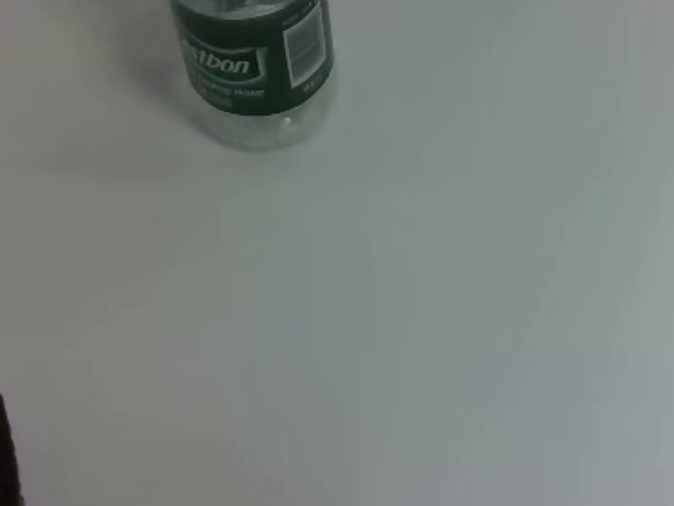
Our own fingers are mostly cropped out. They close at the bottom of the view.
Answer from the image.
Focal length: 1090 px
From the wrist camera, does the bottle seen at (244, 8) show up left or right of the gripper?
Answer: left
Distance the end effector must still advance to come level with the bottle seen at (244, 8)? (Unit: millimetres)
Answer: 280
